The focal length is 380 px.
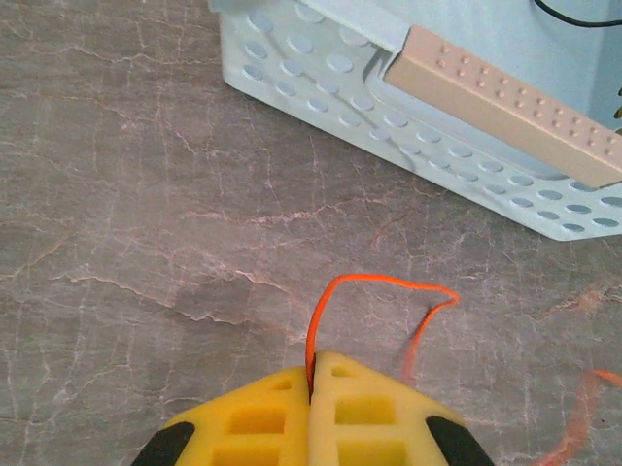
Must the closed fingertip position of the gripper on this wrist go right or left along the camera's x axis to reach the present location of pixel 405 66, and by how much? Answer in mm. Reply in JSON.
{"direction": "right", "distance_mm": 26}

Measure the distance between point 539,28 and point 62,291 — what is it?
28.3 cm

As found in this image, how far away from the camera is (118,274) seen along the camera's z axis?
152 mm

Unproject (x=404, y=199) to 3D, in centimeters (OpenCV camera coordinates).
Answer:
(4.8, -1.7, 18.7)

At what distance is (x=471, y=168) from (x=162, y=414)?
0.523 ft

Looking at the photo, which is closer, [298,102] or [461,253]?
[298,102]

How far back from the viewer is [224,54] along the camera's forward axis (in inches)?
5.87

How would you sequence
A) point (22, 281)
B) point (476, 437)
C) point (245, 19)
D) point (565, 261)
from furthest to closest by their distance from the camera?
point (565, 261)
point (476, 437)
point (22, 281)
point (245, 19)

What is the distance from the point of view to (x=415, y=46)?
0.100 meters

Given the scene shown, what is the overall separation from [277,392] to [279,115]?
0.449ft

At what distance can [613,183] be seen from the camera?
117 millimetres

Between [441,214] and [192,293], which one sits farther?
[441,214]

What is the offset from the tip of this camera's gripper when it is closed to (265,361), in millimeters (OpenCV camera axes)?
(-18, 19, 65)

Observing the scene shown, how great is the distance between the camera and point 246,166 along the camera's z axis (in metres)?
0.172

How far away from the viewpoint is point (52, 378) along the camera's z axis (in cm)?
14.1

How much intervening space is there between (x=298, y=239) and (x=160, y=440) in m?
0.118

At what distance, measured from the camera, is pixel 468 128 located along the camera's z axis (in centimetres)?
13.2

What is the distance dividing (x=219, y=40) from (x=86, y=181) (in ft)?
0.290

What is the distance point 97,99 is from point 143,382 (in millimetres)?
119

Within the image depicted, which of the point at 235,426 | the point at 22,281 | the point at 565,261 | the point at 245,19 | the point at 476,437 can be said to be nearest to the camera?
the point at 235,426

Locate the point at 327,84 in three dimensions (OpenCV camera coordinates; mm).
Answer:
(8, -55, 141)

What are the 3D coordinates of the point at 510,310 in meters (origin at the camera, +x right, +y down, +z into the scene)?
(0.102, 0.038, 0.190)

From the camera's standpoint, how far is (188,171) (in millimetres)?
165

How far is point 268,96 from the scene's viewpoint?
166 mm

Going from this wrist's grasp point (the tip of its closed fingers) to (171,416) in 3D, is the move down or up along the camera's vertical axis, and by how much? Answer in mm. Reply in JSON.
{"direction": "down", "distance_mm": 36}

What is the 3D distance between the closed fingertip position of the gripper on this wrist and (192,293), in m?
0.080

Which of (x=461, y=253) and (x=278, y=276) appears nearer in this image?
(x=278, y=276)
